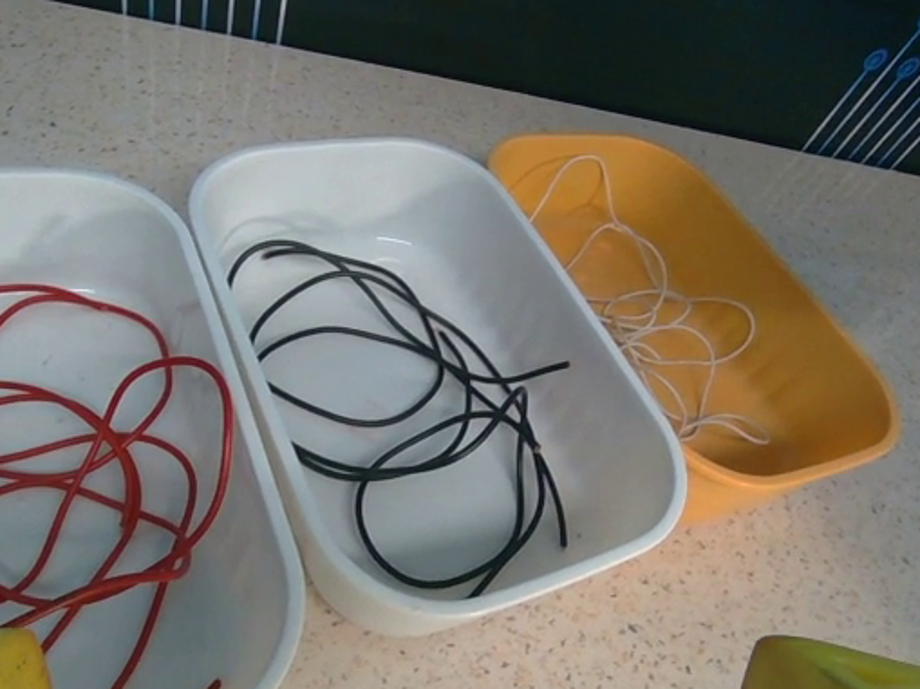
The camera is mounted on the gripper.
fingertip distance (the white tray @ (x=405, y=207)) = 34 centimetres.
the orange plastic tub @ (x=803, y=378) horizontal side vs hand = Right.
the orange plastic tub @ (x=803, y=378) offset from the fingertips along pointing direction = 30 centimetres.
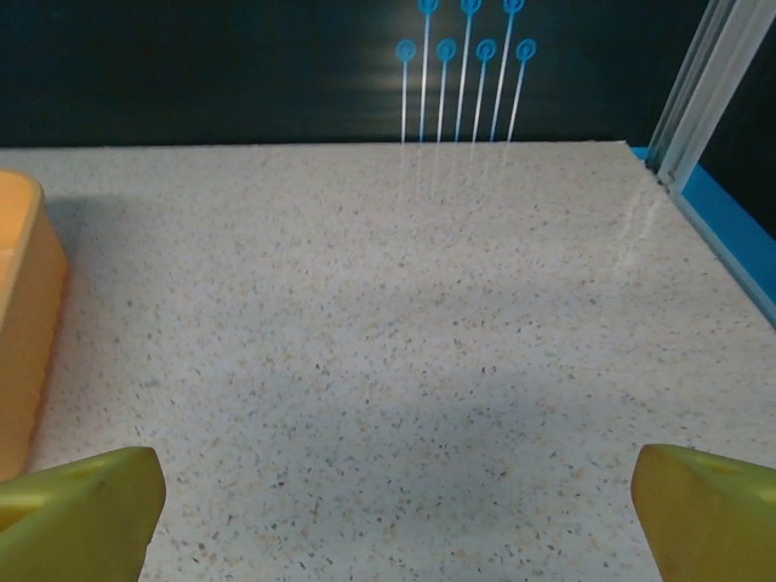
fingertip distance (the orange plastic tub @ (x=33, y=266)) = 28 centimetres.
